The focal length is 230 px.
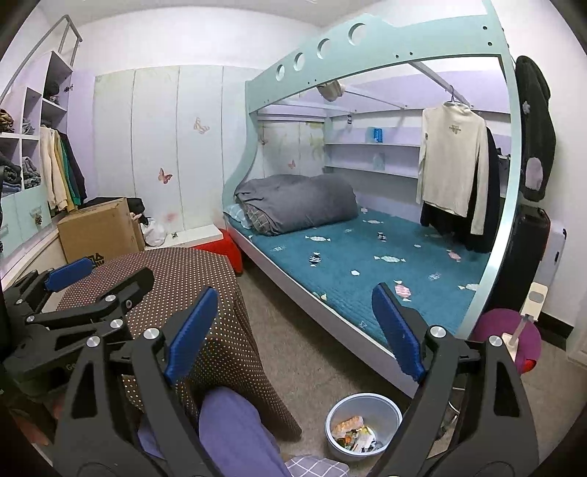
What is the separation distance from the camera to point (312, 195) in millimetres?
1659

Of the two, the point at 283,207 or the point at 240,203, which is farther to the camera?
the point at 240,203

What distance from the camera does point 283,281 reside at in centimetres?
117.1

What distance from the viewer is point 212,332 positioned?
363 mm

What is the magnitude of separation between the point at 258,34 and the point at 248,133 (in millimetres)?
1089

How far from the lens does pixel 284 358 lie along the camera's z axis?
1035 millimetres

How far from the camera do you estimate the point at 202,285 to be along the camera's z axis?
1.665 feet

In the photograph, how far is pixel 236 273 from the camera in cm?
186.6

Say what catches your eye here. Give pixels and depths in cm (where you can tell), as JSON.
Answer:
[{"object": "grey duvet", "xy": [297, 207], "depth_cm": 157.9}, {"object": "bunk bed", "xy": [360, 264], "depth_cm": 112.4}, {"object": "pale blue trash bin", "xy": [363, 425]}, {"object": "purple stool", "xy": [494, 323]}, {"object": "red stool", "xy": [223, 250]}]

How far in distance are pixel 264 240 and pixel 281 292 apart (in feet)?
1.410

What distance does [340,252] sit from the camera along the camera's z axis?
4.156 ft

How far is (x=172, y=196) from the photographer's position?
5.524ft

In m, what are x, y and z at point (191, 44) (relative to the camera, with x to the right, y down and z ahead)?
(-0.911, -1.583, 1.345)

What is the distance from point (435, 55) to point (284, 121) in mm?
1720

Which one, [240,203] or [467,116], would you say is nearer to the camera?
[467,116]

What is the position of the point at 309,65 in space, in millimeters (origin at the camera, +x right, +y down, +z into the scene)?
(75, -877, 1017)

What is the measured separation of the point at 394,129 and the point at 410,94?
34.6 cm
